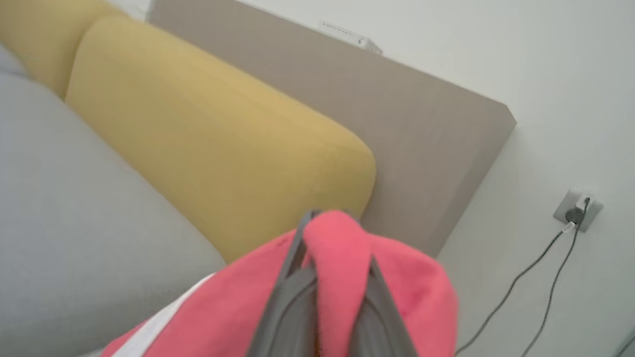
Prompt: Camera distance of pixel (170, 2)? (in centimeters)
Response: 145.1 centimeters

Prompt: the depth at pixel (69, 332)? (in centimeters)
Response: 49.8 centimeters

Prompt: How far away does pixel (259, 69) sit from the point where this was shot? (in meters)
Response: 1.199 meters

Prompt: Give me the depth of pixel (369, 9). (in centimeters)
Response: 123.4 centimeters

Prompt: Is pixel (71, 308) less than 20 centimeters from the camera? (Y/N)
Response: N

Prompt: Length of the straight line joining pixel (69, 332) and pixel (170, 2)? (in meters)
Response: 1.334 meters

